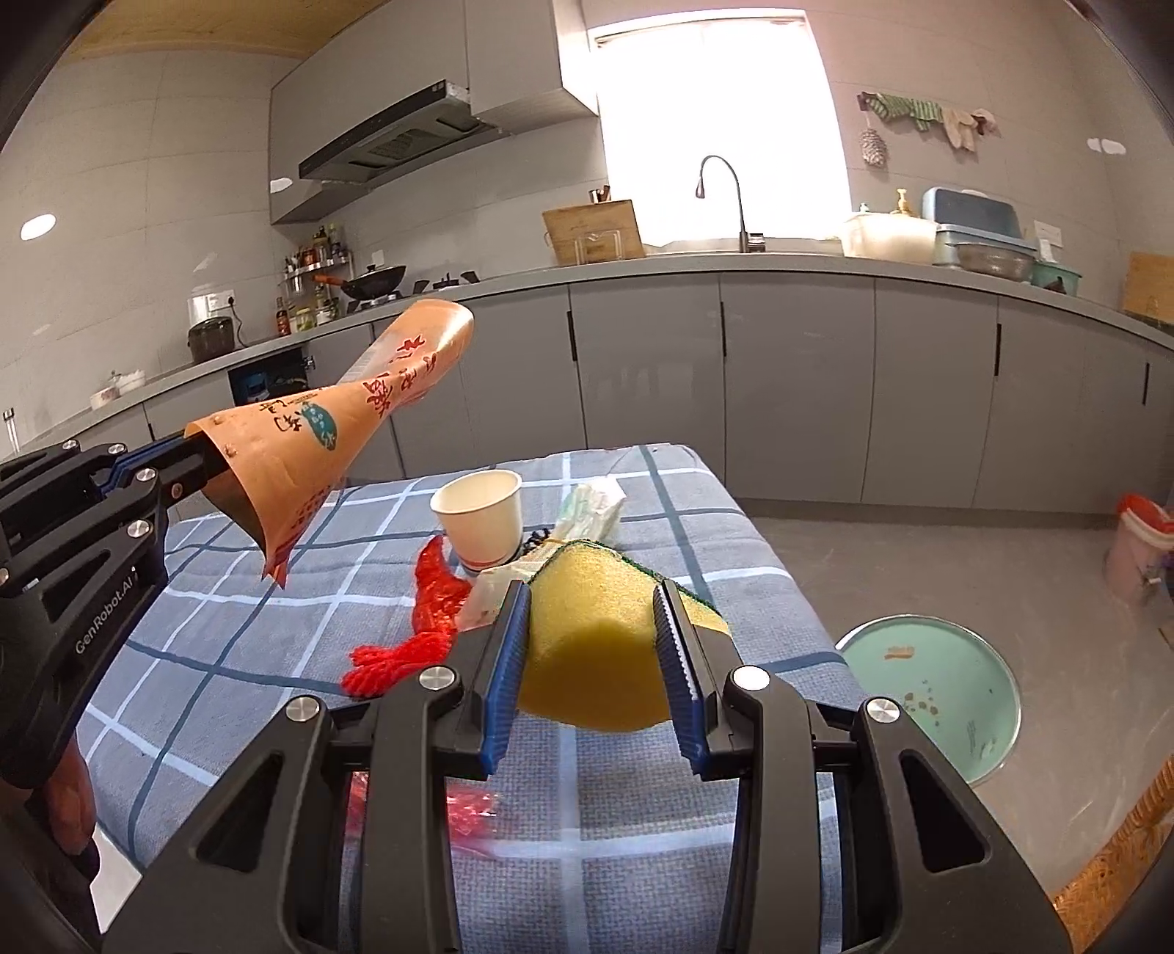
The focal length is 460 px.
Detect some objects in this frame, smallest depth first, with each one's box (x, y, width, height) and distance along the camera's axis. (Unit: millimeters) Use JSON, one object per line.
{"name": "red plastic bag", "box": [346, 772, 151, 84], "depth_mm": 169}
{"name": "red plastic bag", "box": [341, 535, 131, 163], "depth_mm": 292}
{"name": "white paper cup", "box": [430, 470, 92, 102], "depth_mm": 320}
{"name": "crumpled white plastic wrapper", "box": [456, 476, 169, 155], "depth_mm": 334}
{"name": "black range hood", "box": [299, 81, 207, 107], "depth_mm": 1332}
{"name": "metal faucet", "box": [695, 154, 71, 99], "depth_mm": 1346}
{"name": "wooden cutting board", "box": [542, 200, 103, 66], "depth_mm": 1491}
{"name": "black wok", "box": [314, 265, 92, 36], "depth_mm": 1663}

